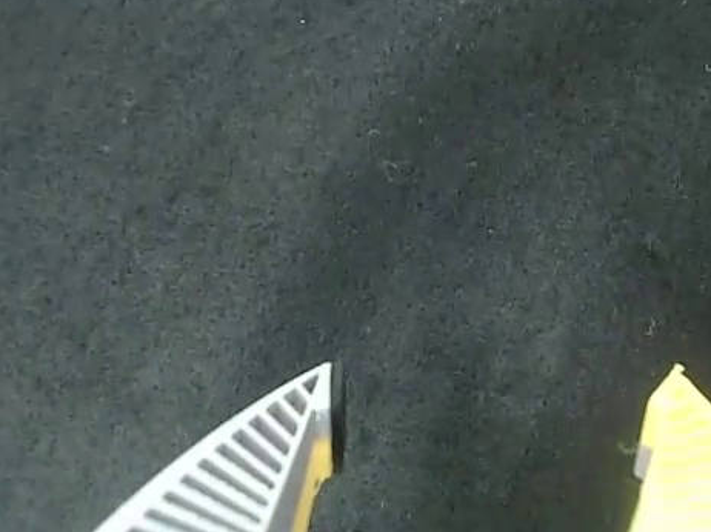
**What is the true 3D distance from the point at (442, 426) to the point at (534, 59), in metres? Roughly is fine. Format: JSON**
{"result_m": 0.10}

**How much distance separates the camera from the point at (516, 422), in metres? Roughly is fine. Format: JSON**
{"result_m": 0.17}

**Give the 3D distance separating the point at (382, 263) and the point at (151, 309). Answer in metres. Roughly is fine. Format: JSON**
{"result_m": 0.06}

